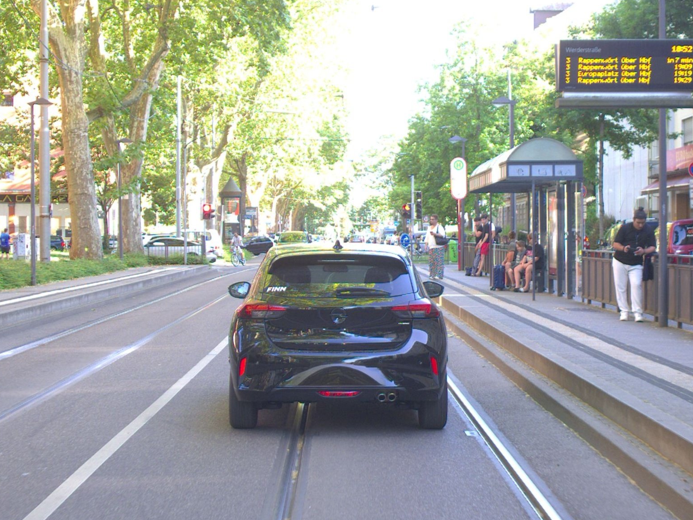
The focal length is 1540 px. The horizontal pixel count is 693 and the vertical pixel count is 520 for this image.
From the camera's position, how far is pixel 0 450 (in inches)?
433

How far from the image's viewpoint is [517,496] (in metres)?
9.08

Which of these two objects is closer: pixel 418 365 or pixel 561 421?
pixel 418 365

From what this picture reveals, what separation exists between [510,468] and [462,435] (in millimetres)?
1632

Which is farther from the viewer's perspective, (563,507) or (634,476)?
(634,476)

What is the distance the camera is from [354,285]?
11363 millimetres

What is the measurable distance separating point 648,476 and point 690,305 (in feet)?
37.2

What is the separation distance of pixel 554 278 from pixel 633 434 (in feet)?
71.4

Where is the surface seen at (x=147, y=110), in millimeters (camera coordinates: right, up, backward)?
(-8064, 6013, -62402)

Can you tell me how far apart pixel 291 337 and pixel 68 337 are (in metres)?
12.3

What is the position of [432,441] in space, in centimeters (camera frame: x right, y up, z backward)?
(64, -134, -1141)

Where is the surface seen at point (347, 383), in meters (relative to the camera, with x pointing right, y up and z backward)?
(0.01, -0.88, -11.05)

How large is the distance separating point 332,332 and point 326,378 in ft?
1.08

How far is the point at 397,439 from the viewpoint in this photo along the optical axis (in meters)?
11.5

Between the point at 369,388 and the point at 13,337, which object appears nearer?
the point at 369,388

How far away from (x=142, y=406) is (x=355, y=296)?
3104mm

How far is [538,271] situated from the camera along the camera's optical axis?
3193 cm

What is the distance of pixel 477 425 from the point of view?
1242 cm

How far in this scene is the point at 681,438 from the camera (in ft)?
30.3

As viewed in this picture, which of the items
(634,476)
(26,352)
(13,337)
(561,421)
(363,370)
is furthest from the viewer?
(13,337)

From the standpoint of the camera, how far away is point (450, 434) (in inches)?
451

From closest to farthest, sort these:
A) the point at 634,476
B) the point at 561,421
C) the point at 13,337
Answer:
the point at 634,476, the point at 561,421, the point at 13,337

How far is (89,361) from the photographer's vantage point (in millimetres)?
18396
